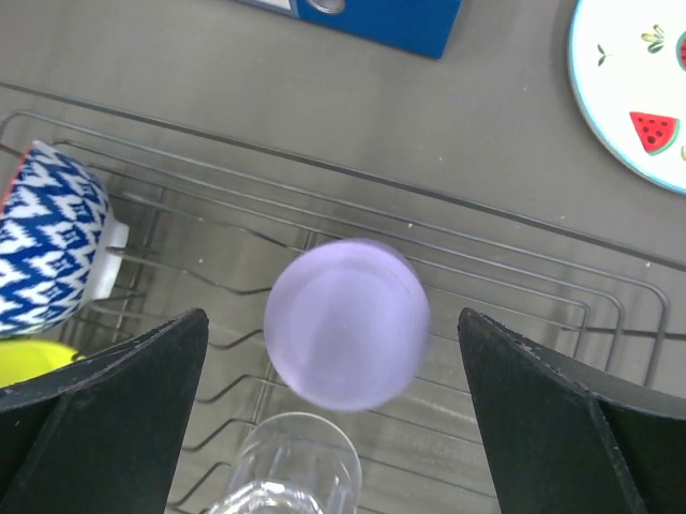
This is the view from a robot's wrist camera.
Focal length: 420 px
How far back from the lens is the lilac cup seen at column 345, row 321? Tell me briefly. Estimated at 5.8 inches.
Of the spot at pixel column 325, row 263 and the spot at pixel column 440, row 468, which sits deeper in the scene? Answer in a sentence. The spot at pixel column 440, row 468 sits farther back.
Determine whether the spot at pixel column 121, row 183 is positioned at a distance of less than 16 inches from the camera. Yes.
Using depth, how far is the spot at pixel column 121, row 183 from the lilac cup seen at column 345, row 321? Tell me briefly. ~9.9 inches
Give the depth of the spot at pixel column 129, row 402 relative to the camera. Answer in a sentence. I'd estimate 3.7 inches.
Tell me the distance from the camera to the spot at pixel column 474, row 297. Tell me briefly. 11.7 inches.
